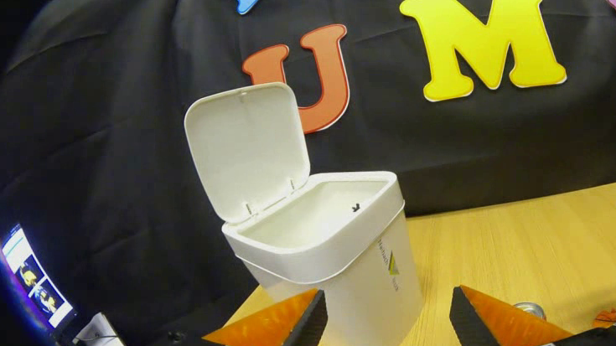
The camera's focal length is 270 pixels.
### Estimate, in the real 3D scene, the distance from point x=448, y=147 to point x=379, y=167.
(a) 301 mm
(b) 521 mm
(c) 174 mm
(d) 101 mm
c

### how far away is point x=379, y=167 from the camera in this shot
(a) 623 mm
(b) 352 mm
a

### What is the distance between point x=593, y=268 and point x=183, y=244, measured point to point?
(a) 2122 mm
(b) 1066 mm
b

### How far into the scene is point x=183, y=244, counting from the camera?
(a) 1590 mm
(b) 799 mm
b

